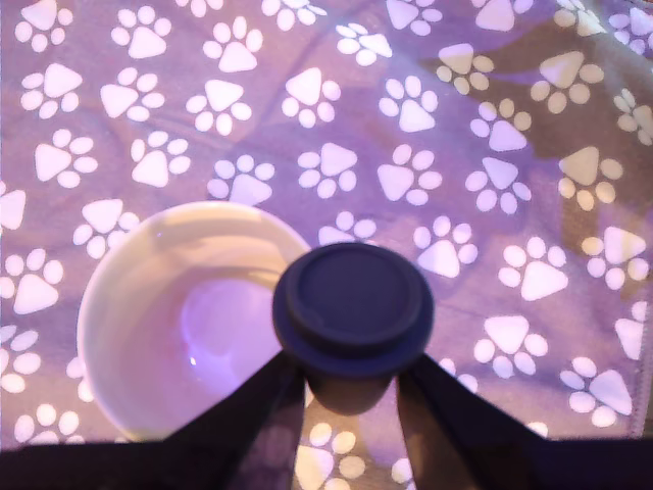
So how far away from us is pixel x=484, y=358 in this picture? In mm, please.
Approximately 222mm.

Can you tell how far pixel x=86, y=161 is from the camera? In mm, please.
Depth: 238mm.

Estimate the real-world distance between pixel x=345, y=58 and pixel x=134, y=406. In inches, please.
They're about 7.9in apart.

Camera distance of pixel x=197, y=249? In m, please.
0.187m, roughly.

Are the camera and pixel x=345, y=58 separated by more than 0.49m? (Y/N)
N

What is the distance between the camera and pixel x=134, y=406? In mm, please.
Roughly 157mm.

